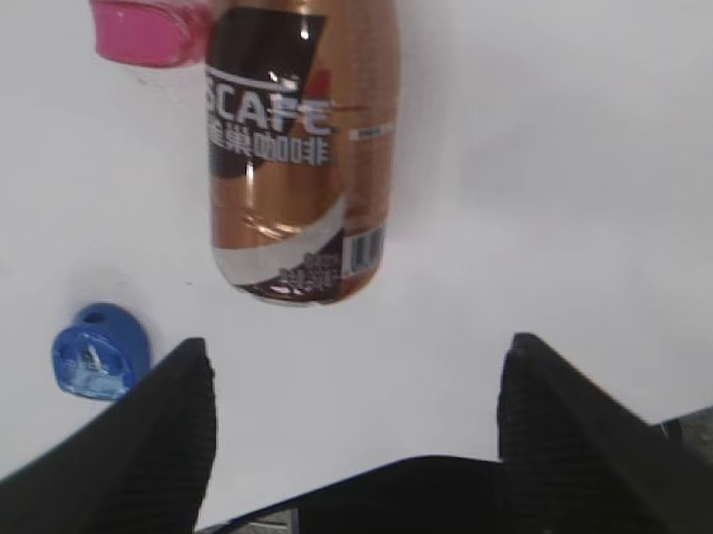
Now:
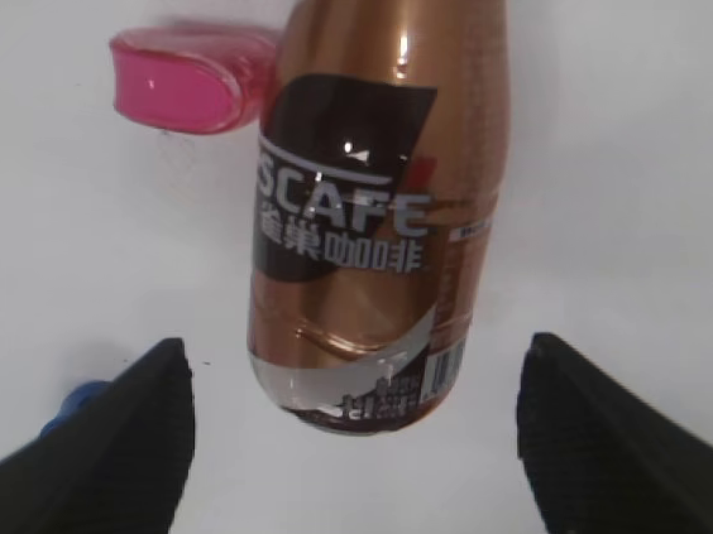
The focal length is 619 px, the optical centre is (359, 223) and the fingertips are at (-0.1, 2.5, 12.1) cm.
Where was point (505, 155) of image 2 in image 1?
[397, 74]
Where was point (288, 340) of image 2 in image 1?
[235, 226]
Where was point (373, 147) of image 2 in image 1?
[282, 62]
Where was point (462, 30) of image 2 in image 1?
out of view
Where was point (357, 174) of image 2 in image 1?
[272, 85]
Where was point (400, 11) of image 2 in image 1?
out of view
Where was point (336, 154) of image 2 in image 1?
[257, 70]
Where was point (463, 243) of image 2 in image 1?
[361, 142]
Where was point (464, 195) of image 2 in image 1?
[357, 101]
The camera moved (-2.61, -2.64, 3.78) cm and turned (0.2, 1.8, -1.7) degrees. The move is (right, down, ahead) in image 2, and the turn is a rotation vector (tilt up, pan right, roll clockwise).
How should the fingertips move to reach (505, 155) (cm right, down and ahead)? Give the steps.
In image 1: (397, 74)
Lens distortion: small
With the camera's turn undone = (397, 74) rotated by (-0.2, -1.8, 1.7) degrees = (382, 77)
Parallax in x = 382 - 505 = -123 px
Pixels from centre = 382 - 359 = 23 px
Depth = (focal length * move right - pixels from centre * move ahead) / parallax = (619 * (-2.61) - 23 * 3.78) / (-123) = (-1615.59 - 86.94) / (-123) = -1702.53 / (-123) = 13.8 cm
Right of the camera = (x - centre x) * depth / focal length = (505 - 359) * 13.8 / 619 = 3.3 cm
Down from the camera = (y - centre y) * depth / focal length = (155 - 223) * 13.8 / 619 = -1.5 cm
From the fingertips = (right, down, depth) - fingertips = (3.3, -1.5, 13.8) - (-0.1, 2.5, 12.1) = (3.4, -4.0, 1.7) cm
Between the fingers? no
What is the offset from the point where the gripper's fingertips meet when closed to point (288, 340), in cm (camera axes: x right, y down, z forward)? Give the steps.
In image 1: (235, 226)
Lens distortion: small
With the camera's turn undone = (235, 226) rotated by (-0.2, -1.8, 1.7) degrees = (215, 224)
Parallax in y = 224 - 340 = -116 px
Pixels from centre = 224 - 223 = 1 px
Depth = (focal length * move down - pixels from centre * move ahead) / parallax = (619 * (-2.64) - 1 * 3.78) / (-116) = (-1634.16 - 3.78) / (-116) = -1637.94 / (-116) = 14.1 cm
Right of the camera = (x - centre x) * depth / focal length = (288 - 359) * 14.1 / 619 = -1.6 cm
Down from the camera = (y - centre y) * depth / focal length = (340 - 223) * 14.1 / 619 = 2.7 cm
From the fingertips = (right, down, depth) - fingertips = (-1.6, 2.7, 14.1) - (-0.1, 2.5, 12.1) = (-1.5, 0.2, 2.0) cm
Between the fingers? no
